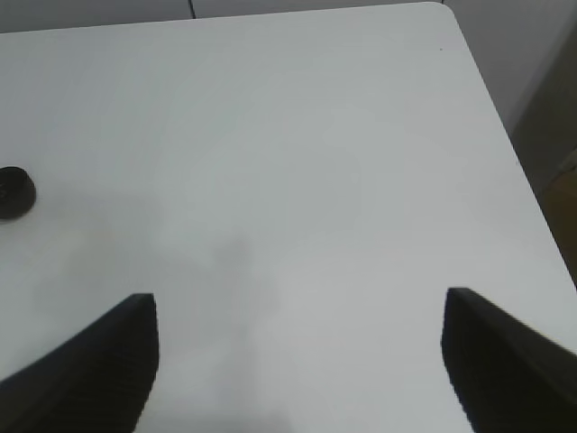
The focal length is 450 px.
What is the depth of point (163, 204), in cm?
42.9
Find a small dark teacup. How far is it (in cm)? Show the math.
Pixel: (14, 193)
Endpoints: (18, 167), (18, 217)
Size in pixels = 217 - 167 = 50 px
Actual size ~ 4.7 cm
Depth = focal length * actual size / size in pixels = 450 * 4.7 / 50 = 42.3 cm
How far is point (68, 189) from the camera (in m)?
0.438
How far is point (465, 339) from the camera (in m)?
0.106
